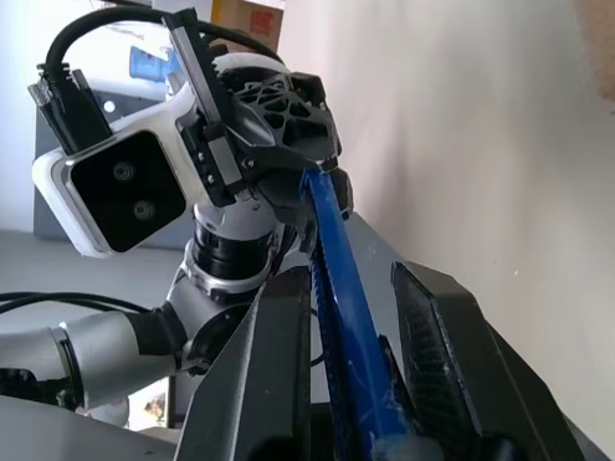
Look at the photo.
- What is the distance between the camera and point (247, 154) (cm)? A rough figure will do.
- 19 cm.
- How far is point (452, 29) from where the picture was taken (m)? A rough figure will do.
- 0.25 m.
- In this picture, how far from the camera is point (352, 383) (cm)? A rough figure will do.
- 7 cm.
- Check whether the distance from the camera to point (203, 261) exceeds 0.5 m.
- No.
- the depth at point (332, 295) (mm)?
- 91 mm.
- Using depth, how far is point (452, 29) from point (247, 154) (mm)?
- 133 mm.
